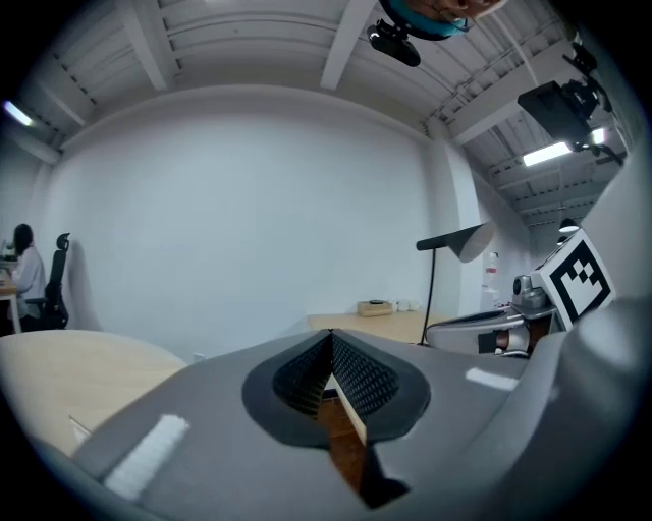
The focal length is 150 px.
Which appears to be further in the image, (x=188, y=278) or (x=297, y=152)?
(x=297, y=152)

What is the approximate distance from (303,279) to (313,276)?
0.071m

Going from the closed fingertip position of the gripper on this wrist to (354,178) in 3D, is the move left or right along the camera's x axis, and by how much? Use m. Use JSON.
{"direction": "right", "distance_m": 0.212}

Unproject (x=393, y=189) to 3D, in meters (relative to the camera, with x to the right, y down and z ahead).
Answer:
(0.598, -0.602, 1.234)

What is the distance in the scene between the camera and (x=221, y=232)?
2.841 feet

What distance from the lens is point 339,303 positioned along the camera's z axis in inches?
41.96

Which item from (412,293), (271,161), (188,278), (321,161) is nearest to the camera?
(188,278)

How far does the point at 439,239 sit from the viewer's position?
0.487 m

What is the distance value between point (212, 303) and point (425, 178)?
2195 millimetres

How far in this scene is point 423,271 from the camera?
129.9 centimetres

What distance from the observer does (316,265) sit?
1.030 meters

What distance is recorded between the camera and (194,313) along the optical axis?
79.1 cm

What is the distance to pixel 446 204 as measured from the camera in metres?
1.281

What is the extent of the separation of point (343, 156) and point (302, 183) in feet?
1.466

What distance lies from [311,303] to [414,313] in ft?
2.542

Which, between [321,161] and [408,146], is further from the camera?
[408,146]

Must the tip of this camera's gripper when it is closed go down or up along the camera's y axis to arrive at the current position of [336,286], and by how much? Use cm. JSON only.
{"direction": "down", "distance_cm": 15.1}

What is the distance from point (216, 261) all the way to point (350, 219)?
0.965 meters

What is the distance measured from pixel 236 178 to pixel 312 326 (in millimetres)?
1071

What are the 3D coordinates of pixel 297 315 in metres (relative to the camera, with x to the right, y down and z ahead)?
(-0.190, 0.394, 0.982)

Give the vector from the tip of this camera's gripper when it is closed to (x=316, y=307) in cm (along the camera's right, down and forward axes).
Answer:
(-7.6, 29.3, 90.9)

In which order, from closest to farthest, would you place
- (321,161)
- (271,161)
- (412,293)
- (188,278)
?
1. (188,278)
2. (271,161)
3. (321,161)
4. (412,293)

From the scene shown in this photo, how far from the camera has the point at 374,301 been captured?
1.073 metres

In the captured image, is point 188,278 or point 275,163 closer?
point 188,278

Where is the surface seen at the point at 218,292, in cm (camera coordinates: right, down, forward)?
(-68.6, 22.5, 84.9)

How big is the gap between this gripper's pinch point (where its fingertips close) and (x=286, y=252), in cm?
91.3

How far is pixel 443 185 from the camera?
4.261ft
